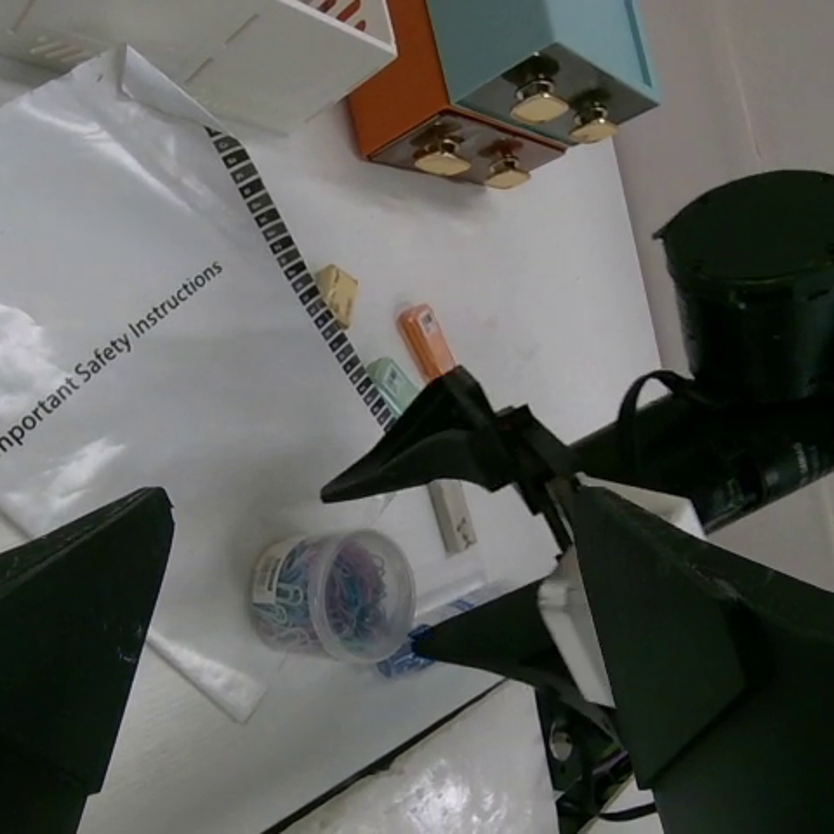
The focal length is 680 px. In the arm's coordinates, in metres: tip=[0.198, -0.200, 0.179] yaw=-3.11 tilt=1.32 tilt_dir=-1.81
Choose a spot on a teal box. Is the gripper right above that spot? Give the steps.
Teal box: pixel (565, 65)
Spot straight below the gripper: (53, 564)
Gap right in the picture ≈ 0.182 m
Gap up in the picture ≈ 0.279 m
Picture right, in the arm's axes = (cos(yaw), sin(yaw)) = (cos(-3.11), sin(-3.11)) = (-1.000, -0.032)
Picture up, in the arm's axes = (-sin(yaw), cos(yaw)) = (0.032, -1.000)
Move = gap right × picture right + gap up × picture up = 0.182 × (-1.000, -0.032) + 0.279 × (0.032, -1.000) = (-0.173, -0.285) m
Goal = tip + move = (0.198, -0.200) + (-0.173, -0.285) = (0.025, -0.485) m
Length of the move = √((-0.173)² + (-0.285)²) = 0.333 m
Lined up (within 0.02 m)? 0.333 ≥ 0.02, so no
